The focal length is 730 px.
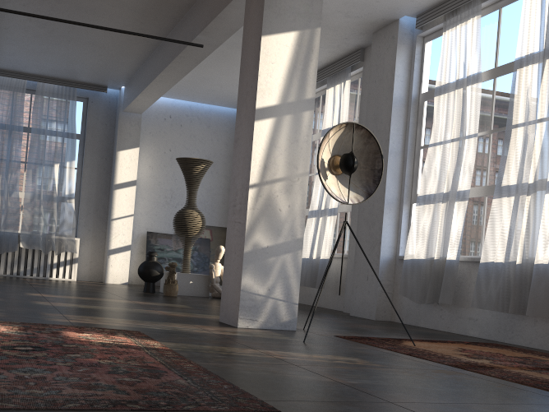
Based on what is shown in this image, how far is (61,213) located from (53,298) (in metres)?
6.00

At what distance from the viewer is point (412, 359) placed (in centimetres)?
512

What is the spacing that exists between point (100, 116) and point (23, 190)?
2186 mm

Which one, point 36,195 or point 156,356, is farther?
point 36,195

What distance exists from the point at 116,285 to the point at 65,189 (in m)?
2.26

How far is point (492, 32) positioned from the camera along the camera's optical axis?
27.9ft

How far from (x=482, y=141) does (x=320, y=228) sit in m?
3.73

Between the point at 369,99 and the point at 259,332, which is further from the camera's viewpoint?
the point at 369,99

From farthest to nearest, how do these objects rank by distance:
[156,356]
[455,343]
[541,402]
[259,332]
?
[455,343] → [259,332] → [156,356] → [541,402]

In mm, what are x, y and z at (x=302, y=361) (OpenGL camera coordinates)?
(178, -971, -4502)

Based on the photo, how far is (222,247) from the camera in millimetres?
12105

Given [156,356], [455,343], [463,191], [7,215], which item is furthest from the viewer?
[7,215]

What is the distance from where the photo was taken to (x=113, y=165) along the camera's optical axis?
14.9 metres

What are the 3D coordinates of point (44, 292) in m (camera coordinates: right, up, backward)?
(-3.08, -1.16, -9.63)

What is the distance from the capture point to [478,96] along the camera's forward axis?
8.42 meters

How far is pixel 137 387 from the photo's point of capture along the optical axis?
121 inches

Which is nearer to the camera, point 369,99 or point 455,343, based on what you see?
point 455,343

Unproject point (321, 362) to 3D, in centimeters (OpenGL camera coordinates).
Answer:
(30, -98, -454)

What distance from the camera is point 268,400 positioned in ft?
10.1

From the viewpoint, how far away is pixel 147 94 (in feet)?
42.7

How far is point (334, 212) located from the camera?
37.1ft

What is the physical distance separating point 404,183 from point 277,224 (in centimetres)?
334

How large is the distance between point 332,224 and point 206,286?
2449 mm
